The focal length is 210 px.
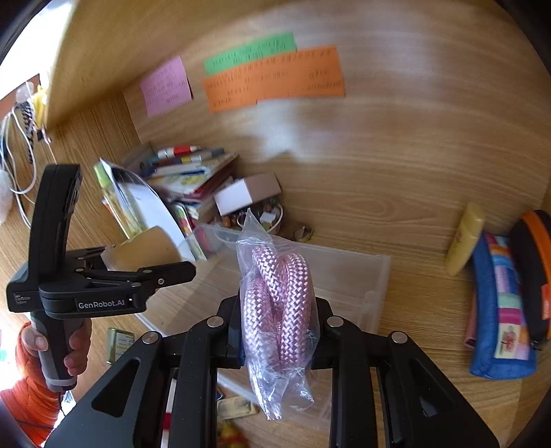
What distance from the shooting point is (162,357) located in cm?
6.0

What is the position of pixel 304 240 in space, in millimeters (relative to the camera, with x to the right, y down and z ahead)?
(51, 18, 333)

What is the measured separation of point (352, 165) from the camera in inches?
9.97

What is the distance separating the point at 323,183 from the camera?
290mm

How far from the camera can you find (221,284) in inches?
11.95

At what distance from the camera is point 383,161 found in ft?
0.748

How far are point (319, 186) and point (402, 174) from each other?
119 mm

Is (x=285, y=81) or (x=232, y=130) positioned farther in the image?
(x=232, y=130)

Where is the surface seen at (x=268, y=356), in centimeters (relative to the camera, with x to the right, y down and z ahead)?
(-0.1, 4.5, 6.6)

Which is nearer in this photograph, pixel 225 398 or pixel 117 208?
pixel 225 398

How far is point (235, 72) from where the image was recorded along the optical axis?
0.232 m

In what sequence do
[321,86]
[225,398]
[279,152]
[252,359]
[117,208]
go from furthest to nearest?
[117,208]
[279,152]
[321,86]
[225,398]
[252,359]

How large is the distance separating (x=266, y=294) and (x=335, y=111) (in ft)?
0.745

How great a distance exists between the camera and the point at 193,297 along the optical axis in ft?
0.957

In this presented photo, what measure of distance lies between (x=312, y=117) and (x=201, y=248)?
0.804 ft

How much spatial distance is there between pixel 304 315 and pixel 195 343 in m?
0.042

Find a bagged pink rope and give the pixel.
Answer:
(281, 303)

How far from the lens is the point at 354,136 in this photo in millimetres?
227
